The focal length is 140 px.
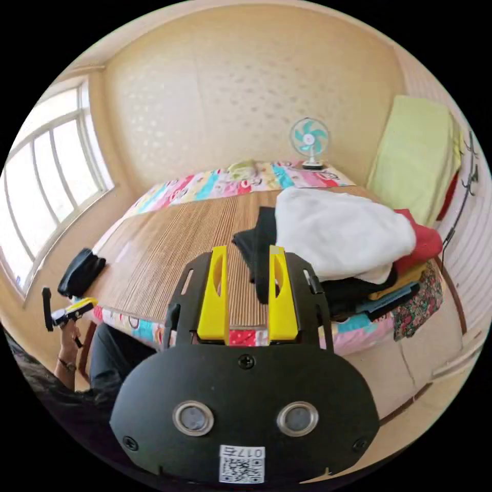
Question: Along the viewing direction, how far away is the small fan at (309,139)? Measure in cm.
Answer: 103.5

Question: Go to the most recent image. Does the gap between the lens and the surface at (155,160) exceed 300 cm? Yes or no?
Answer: No

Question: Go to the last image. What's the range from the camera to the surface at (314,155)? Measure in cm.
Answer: 115.2

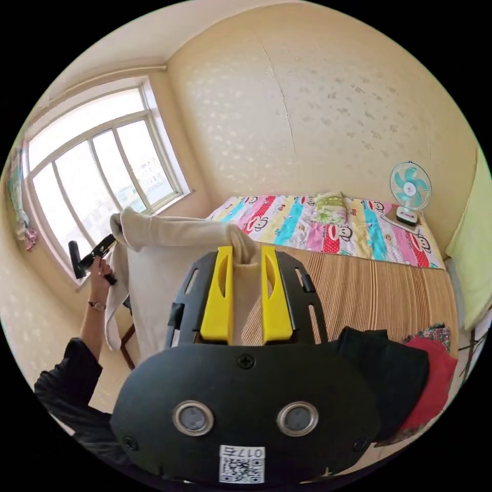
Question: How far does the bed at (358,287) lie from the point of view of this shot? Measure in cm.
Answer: 59.2

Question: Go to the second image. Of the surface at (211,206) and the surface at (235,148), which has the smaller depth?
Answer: surface at (235,148)

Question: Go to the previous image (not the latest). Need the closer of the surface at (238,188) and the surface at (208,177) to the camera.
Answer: surface at (238,188)

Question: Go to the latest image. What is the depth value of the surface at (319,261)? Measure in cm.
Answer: 79.9

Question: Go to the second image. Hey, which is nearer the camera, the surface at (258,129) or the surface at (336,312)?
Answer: surface at (336,312)

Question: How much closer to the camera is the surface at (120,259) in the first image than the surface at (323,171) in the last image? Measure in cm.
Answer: 43.4

